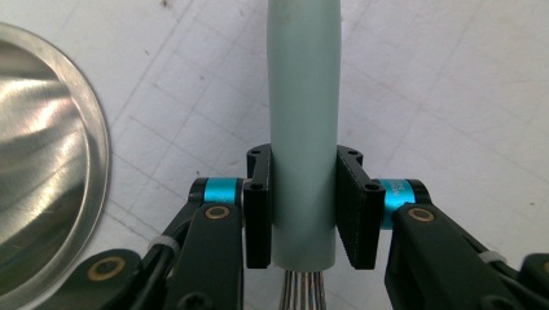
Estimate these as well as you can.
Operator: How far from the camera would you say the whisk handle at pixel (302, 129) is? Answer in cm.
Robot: Around 8.6cm.
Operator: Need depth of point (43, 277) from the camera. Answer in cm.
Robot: Around 12.7cm.
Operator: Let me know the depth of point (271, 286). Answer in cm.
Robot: Around 12.6cm.
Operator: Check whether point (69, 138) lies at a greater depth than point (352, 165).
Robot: Yes.
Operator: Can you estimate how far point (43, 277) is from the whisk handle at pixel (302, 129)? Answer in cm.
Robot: Around 13.7cm.
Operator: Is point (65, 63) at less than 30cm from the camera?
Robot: Yes.
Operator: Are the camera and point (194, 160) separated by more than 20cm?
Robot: No.
